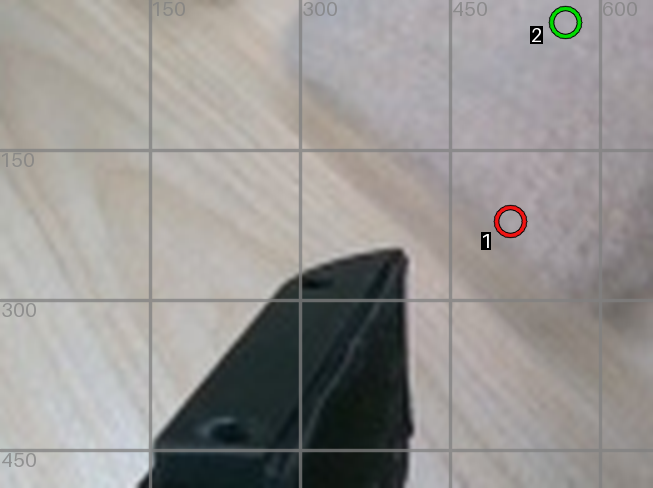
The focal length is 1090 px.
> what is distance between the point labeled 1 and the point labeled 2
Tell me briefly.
Looks like 3.1 cm.
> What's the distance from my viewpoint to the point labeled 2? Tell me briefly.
That's 15.5 cm.
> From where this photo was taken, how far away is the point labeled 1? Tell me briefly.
15.0 cm, roughly.
